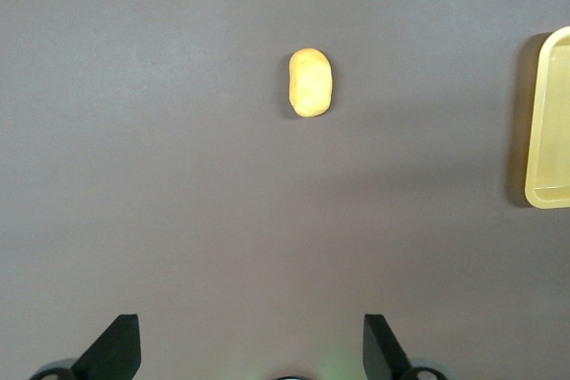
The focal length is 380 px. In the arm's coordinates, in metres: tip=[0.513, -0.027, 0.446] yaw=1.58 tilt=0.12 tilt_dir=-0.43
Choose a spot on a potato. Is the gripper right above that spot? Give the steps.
Potato: at (309, 68)
Going straight down, the gripper lands at: (284, 180)
Error right in the image ≈ 0.037 m
Error up in the image ≈ 0.160 m
Image right, in the arm's axes = (cos(yaw), sin(yaw)) = (cos(1.58), sin(1.58)) = (-0.009, 1.000)
Image up, in the arm's axes = (-sin(yaw), cos(yaw)) = (-1.000, -0.009)
Move = error right × image right + error up × image up = 0.037 × (-0.009, 1.000) + 0.160 × (-1.000, -0.009) = (-0.160, 0.036) m
New position = tip + move = (0.513, -0.027) + (-0.160, 0.036) = (0.353, 0.009) m
Length of the move = √((-0.160)² + 0.036²) = 0.164 m
Lined up (within 0.02 m)? 0.164 ≥ 0.02, so no
